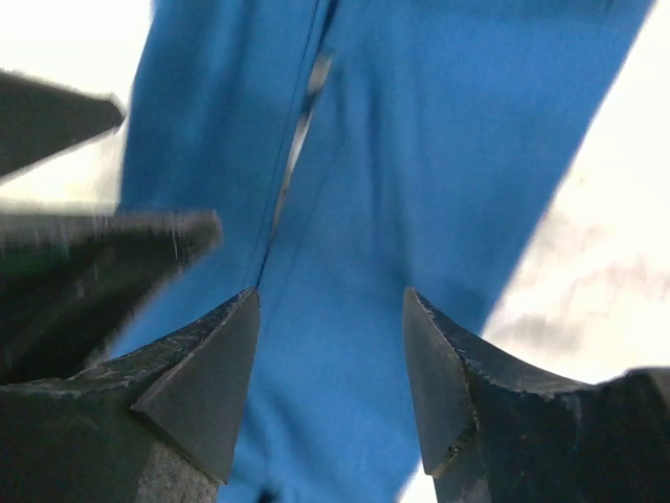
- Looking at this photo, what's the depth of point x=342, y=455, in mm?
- It's 237 millimeters away.
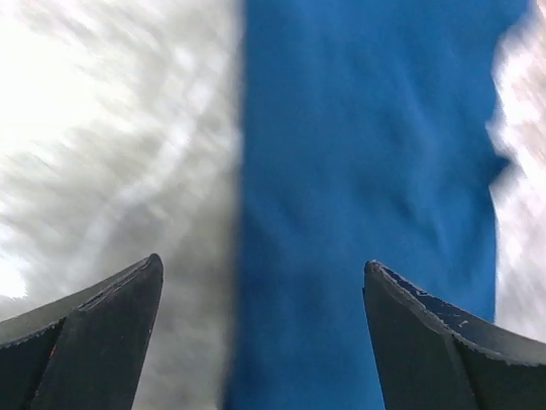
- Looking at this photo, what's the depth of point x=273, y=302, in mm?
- It's 206 millimeters away.
